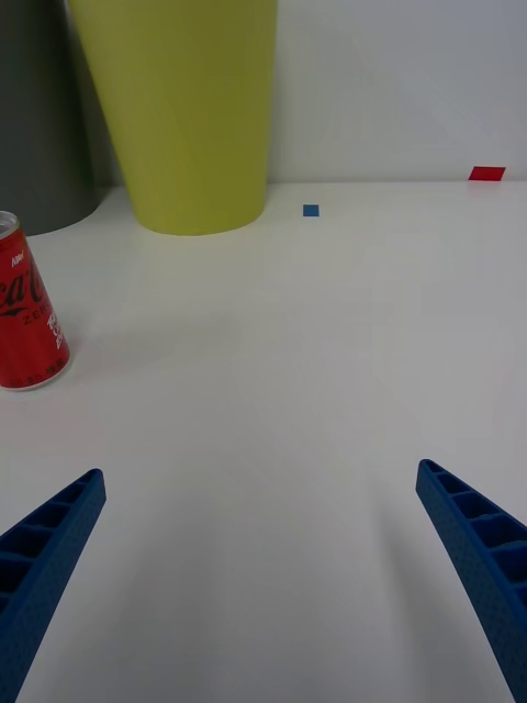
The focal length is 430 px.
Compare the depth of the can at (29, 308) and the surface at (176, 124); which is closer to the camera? The can at (29, 308).
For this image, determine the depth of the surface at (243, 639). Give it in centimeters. 16.9 cm.
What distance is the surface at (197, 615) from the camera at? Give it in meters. 0.176 m.
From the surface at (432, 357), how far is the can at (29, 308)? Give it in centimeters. 26.3 cm.
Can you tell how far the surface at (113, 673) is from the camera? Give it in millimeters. 161 mm.
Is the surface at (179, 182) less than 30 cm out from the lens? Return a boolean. False
